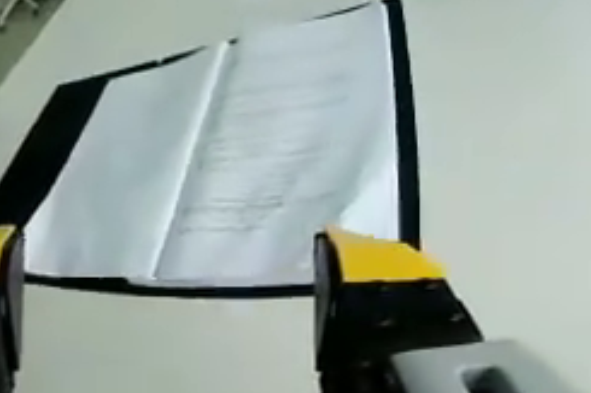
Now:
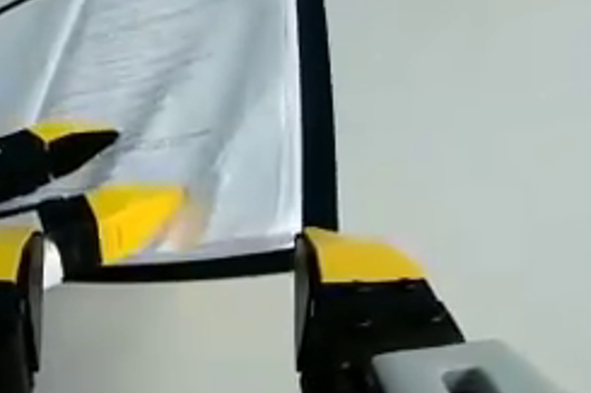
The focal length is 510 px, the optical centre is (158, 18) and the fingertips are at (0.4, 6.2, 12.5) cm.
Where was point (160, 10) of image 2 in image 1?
[291, 102]
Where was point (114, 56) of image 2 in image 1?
[254, 133]
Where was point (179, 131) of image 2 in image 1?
[311, 194]
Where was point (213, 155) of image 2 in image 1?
[341, 213]
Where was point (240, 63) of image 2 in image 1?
[359, 153]
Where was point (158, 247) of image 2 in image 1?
[294, 273]
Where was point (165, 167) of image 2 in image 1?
[302, 220]
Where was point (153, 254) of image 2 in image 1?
[288, 278]
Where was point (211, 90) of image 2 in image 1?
[337, 169]
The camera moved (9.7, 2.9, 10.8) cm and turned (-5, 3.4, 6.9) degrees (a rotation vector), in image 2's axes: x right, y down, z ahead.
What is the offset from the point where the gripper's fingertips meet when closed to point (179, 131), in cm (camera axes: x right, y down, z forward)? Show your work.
In image 1: (311, 194)
Lens distortion: too large to triangulate
Estimated depth ~ 25.4 cm
Right of the camera = (x - centre x) * depth / focal length = (179 - 158) * 25.4 / 510 = 1.0 cm
Down from the camera = (y - centre y) * depth / focal length = (131 - 18) * 25.4 / 510 = 5.6 cm
Offset = (right, down, depth) - fingertips = (1.0, 5.6, 25.4) - (0.4, 6.2, 12.5) = (0.6, -0.6, 12.9) cm
Is that point where the fingertips would close? no
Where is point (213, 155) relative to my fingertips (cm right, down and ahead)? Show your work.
In image 1: (341, 213)
Lens distortion: too large to triangulate
Estimated depth ~ 22.8 cm
Right of the camera ~ 2.5 cm
Down from the camera ~ 6.3 cm
Offset = (right, down, depth) - fingertips = (2.5, 6.3, 22.8) - (0.4, 6.2, 12.5) = (2.1, 0.1, 10.3) cm
Is that point where the fingertips would close? no
